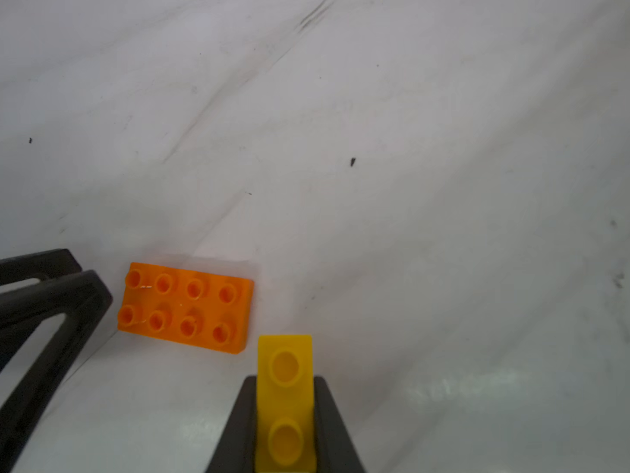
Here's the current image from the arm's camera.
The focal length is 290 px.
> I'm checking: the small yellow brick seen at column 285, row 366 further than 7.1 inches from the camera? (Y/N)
N.
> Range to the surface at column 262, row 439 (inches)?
3.0 inches.
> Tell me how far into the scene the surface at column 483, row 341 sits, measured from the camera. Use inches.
5.1 inches.
